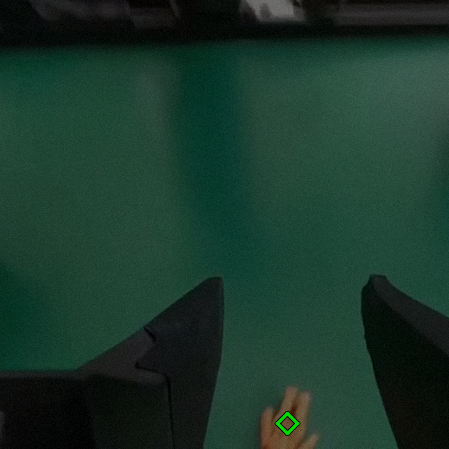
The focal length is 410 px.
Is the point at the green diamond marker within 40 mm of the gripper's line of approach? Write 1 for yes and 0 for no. 0
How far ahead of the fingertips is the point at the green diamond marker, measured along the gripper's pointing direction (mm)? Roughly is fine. 21 mm
